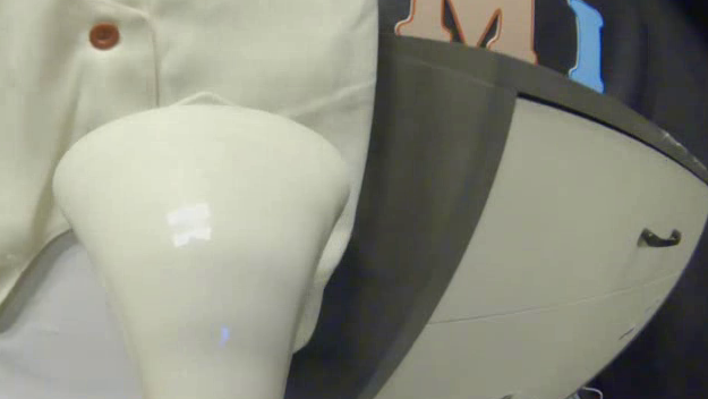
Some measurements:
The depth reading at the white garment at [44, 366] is seventeen centimetres.
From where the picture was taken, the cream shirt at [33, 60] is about eleven centimetres away.
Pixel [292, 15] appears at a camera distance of fourteen centimetres.
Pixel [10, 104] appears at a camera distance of eleven centimetres.
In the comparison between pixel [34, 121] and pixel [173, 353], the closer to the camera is pixel [173, 353].
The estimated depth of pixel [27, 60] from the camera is eleven centimetres.
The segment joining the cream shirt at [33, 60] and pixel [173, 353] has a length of sixteen centimetres.
